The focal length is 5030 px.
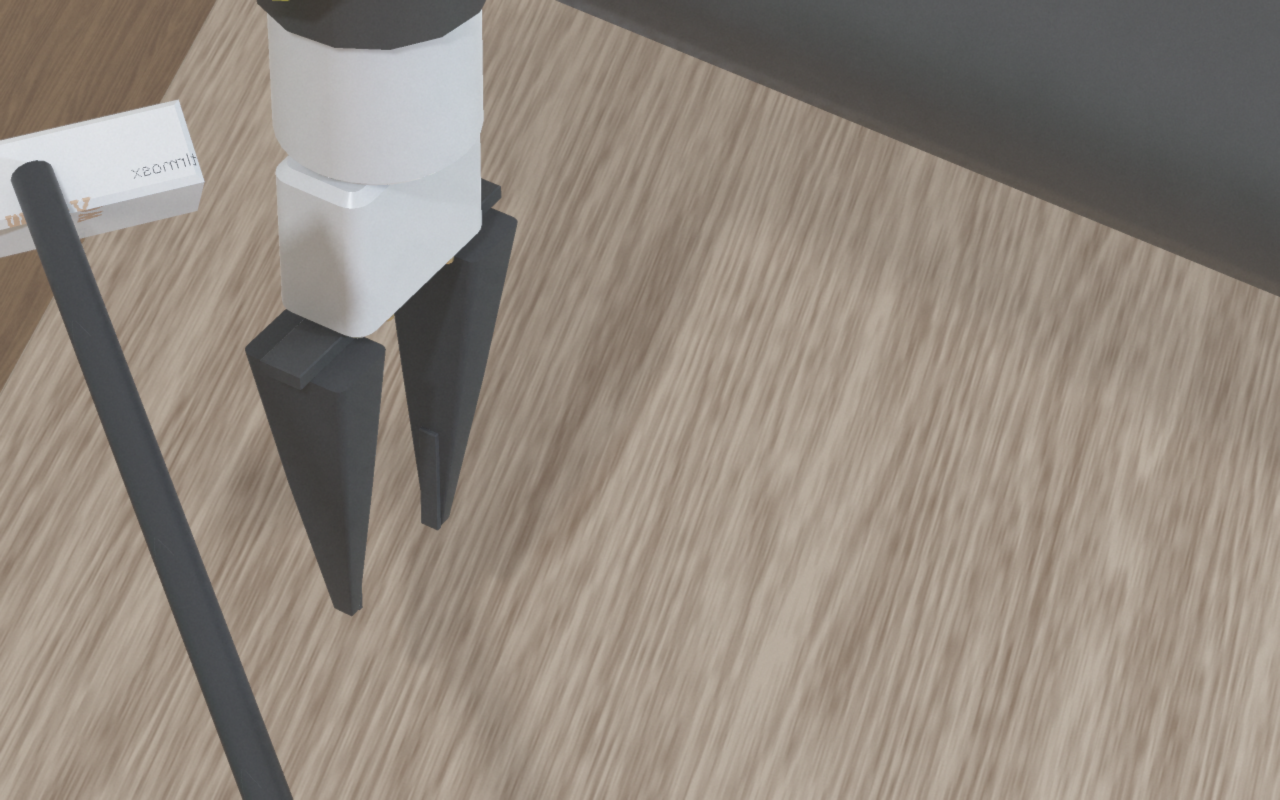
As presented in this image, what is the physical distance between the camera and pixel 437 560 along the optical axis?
6.091ft

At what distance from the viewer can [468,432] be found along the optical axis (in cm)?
169.4

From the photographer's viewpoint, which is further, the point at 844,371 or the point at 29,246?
the point at 844,371

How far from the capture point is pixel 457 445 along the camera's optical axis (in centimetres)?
169.1

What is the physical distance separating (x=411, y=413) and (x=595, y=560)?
0.183 metres

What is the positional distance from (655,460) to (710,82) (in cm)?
25.3

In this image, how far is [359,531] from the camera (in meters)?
1.649

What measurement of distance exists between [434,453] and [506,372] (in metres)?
0.256

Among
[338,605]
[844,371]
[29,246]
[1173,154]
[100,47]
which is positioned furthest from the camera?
[100,47]

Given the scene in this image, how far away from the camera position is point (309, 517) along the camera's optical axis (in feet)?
5.403

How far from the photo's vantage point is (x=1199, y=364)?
193.7 centimetres

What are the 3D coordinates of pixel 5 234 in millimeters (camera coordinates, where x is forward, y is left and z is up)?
(1354, 171, 45)

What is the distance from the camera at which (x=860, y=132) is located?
6.779 feet

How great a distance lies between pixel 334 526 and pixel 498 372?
311 millimetres

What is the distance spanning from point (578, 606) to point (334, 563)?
19.1 centimetres

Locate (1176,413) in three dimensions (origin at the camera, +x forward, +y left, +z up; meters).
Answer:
(1.913, -0.204, -0.005)

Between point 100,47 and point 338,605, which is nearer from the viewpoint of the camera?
point 338,605

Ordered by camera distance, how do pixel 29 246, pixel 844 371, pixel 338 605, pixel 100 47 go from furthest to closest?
pixel 100 47
pixel 844 371
pixel 338 605
pixel 29 246

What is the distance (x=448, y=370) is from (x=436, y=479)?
1.96 inches

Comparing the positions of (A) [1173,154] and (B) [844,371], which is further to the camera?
(B) [844,371]

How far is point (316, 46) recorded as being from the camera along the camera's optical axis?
1.520 m

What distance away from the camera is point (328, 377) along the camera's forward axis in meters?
1.586

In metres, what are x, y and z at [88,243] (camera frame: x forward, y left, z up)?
(2.020, 0.222, 0.063)
